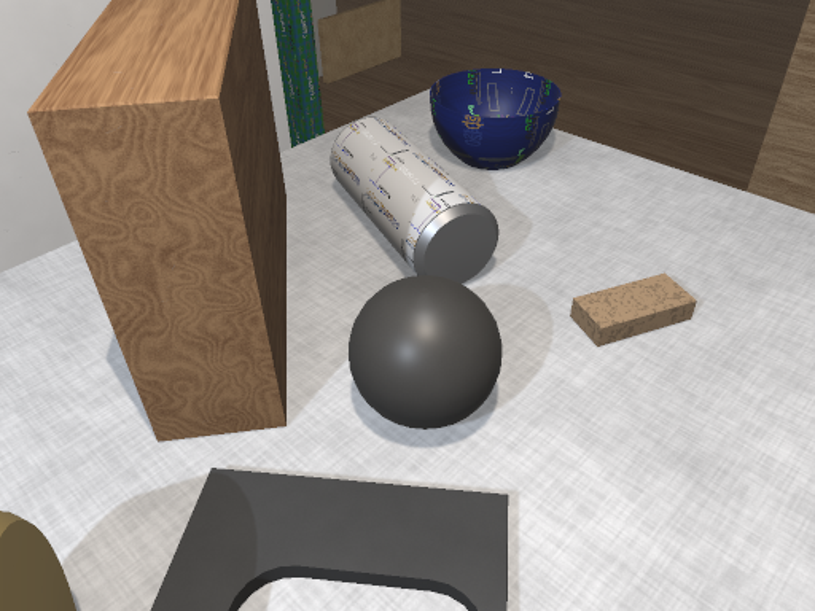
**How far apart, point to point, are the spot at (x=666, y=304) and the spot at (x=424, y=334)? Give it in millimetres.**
roughly 152 millimeters

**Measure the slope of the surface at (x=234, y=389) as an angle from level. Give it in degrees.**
roughly 90°

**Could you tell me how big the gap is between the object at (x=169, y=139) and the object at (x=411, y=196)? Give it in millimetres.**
roughly 33 millimeters

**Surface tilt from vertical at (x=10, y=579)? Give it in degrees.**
roughly 0°

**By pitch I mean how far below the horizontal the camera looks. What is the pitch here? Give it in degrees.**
roughly 39°

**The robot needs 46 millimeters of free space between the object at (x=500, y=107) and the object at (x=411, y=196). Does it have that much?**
no

